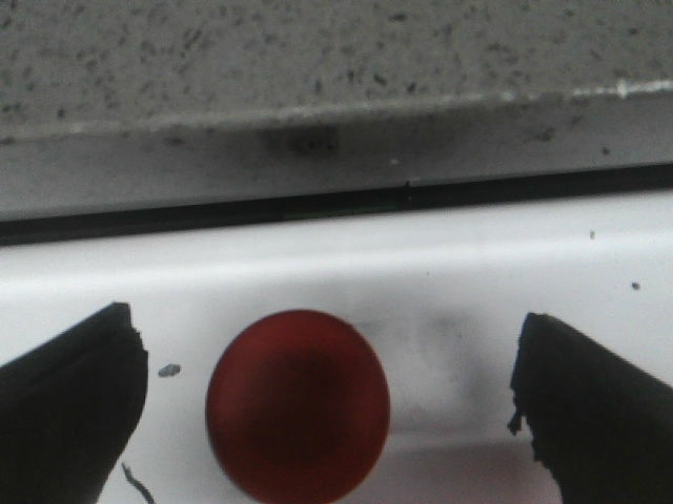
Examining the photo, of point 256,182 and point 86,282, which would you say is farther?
point 86,282

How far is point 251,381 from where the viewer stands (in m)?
0.109

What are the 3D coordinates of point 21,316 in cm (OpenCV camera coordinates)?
(-11.6, 3.2, 19.2)

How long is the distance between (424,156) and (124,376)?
0.272 ft

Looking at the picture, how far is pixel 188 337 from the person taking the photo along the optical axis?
18.8cm

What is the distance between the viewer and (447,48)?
110mm

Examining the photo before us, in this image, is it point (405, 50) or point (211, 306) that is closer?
point (405, 50)

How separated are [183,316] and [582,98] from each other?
0.148 meters

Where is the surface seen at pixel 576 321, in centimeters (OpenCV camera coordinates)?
(8.6, 3.4, 18.7)

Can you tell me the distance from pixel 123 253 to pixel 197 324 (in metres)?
0.041

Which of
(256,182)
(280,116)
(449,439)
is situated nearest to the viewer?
(280,116)

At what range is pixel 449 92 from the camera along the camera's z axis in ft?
0.353

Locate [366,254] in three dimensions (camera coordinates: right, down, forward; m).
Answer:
(0.011, 0.010, 0.196)

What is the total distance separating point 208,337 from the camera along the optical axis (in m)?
0.188

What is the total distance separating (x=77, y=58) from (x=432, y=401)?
0.148 metres

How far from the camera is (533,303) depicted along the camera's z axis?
0.621ft

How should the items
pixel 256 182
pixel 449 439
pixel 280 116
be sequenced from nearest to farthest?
pixel 280 116, pixel 256 182, pixel 449 439

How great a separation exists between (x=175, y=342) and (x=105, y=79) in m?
0.107

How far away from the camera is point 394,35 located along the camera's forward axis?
0.112 m

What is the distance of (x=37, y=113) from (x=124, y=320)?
0.164 ft

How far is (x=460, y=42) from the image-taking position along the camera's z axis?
11.1 cm

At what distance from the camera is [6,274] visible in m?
0.196
